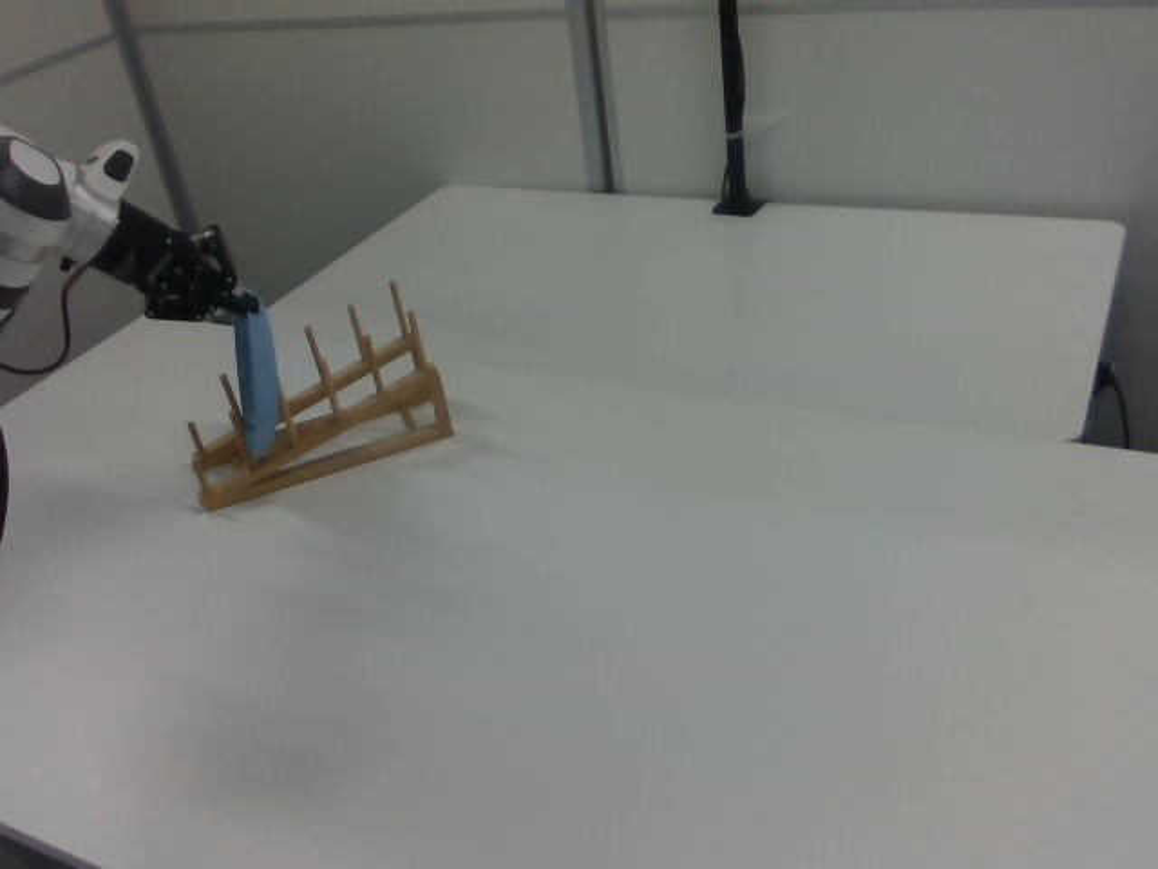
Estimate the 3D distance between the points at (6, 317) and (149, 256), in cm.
15.8
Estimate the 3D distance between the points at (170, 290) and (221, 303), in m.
0.059
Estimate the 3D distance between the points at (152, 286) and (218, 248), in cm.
8.3
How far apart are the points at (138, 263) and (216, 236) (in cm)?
8.4
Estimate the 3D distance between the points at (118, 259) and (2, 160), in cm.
16.9
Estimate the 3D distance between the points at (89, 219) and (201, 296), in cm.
15.1
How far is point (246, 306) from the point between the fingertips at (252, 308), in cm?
1.7
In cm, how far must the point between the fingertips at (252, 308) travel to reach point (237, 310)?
2.1
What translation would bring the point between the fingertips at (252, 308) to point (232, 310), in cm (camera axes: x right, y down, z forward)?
-1.6, 0.4, -1.9
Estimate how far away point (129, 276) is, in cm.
111.3
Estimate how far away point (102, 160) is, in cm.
107.7
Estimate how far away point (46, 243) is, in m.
0.969
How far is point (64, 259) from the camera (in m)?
1.081
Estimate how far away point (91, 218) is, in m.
1.059
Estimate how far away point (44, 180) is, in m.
0.964
